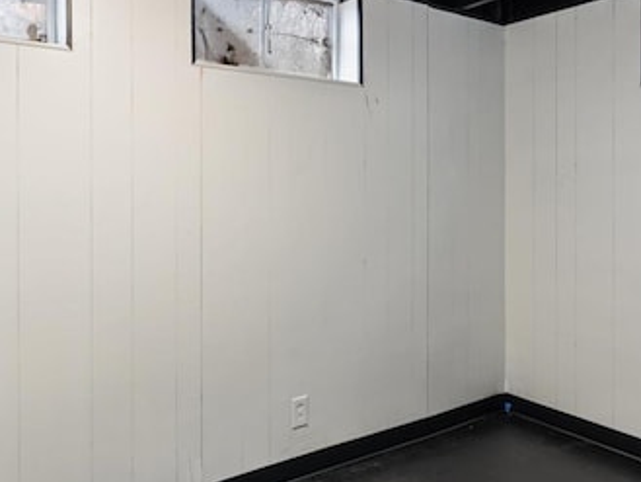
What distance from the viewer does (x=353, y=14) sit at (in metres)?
2.83

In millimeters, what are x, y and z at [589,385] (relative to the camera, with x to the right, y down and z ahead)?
(1381, 731, 3223)

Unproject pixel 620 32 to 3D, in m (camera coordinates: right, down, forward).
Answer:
(1.49, -1.05, 2.94)

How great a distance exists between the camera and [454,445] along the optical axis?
314 cm

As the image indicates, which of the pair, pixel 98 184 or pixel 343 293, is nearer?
pixel 98 184

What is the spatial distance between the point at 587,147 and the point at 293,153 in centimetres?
161

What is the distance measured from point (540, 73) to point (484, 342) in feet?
5.10

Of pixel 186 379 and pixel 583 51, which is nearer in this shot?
pixel 186 379

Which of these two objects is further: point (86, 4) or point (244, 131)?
point (244, 131)

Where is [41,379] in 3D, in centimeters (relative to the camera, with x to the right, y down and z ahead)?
(-98, 48, 203)

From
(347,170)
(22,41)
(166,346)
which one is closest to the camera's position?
(22,41)

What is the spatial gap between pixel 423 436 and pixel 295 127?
5.78 ft

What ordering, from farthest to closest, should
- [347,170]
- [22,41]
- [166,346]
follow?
[347,170]
[166,346]
[22,41]

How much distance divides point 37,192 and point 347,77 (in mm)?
1578

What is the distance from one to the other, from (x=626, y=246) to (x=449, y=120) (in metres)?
1.08

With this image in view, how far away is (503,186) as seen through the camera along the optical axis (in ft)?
11.5

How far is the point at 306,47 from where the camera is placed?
9.16 ft

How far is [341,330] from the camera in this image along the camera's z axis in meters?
2.85

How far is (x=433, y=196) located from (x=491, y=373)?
113 cm

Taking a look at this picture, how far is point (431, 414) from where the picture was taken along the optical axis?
3.24 m

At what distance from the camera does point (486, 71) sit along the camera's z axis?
3.36m

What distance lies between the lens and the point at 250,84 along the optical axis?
244 cm

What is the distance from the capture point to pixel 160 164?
2227 millimetres
